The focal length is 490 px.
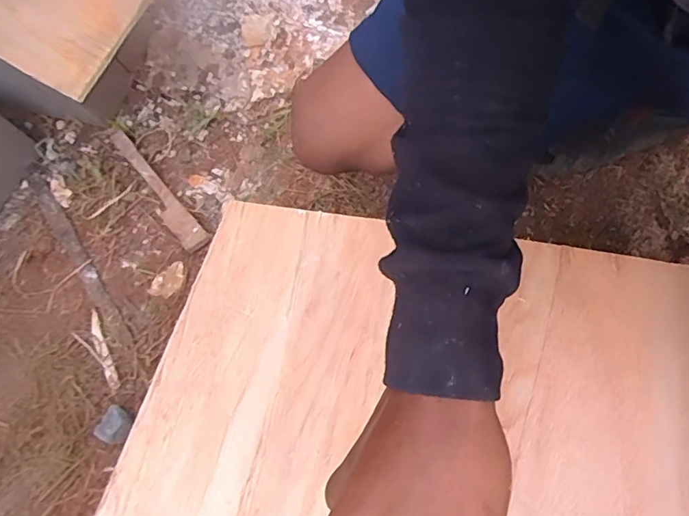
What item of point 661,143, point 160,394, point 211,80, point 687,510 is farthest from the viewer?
point 211,80

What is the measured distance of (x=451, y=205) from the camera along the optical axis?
0.22 meters

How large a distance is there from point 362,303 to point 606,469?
0.22 m

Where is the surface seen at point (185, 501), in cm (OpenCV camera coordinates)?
(-11.1, 17.3, 36.1)

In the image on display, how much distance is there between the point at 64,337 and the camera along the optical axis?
0.70 m

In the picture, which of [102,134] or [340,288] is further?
[102,134]

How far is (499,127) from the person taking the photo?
0.22 metres

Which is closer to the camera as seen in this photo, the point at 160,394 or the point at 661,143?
the point at 160,394

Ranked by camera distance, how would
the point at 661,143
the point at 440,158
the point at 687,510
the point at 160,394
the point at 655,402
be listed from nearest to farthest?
the point at 440,158
the point at 687,510
the point at 655,402
the point at 160,394
the point at 661,143

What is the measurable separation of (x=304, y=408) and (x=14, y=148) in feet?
2.25

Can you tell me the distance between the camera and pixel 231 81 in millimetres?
812

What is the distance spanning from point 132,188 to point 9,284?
0.691 feet

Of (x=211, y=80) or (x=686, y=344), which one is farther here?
(x=211, y=80)

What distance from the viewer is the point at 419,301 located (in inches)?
8.64

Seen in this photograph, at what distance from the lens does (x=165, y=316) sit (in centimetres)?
68.3

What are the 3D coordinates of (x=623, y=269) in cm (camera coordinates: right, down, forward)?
(22.9, 0.9, 37.5)

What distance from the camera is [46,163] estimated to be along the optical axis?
84.0 centimetres

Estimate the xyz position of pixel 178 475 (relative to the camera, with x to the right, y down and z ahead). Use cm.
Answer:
(-11.8, 15.7, 37.0)

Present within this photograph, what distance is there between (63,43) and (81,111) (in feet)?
0.72

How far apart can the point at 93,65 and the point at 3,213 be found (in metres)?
0.34

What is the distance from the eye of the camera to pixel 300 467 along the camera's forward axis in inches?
13.96

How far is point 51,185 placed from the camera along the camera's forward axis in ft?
2.67

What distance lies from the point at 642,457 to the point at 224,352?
322 mm
